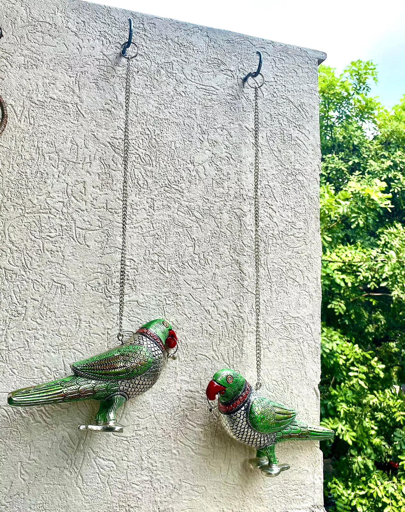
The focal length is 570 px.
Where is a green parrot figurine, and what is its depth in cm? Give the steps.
Location: (109, 375)
Edge pixels: (11, 404), (175, 343)
Apparent span = √((175 − 11)² + (404 − 343)²) = 175 px
True span ≈ 23.8 cm
Distance from the camera = focal length × true span / apparent span = 570 × 23.8 / 175 = 77.5 cm
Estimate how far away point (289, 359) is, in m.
0.926
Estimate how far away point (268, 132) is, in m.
0.972
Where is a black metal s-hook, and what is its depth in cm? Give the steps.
Location: (128, 43)
Edge pixels: (127, 58), (130, 18)
Apparent span = √((130 − 127)² + (58 − 18)²) = 40 px
True span ≈ 6.2 cm
Distance from the camera = focal length × true span / apparent span = 570 × 6.2 / 40 = 88.3 cm
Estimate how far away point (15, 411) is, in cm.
79.4
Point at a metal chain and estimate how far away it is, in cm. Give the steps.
Location: (258, 243)
Edge pixels: (256, 87), (258, 388)
Apparent span = √((258 − 256)² + (388 − 87)²) = 301 px
True span ≈ 47.7 cm
Distance from the camera = focal length × true span / apparent span = 570 × 47.7 / 301 = 90.3 cm
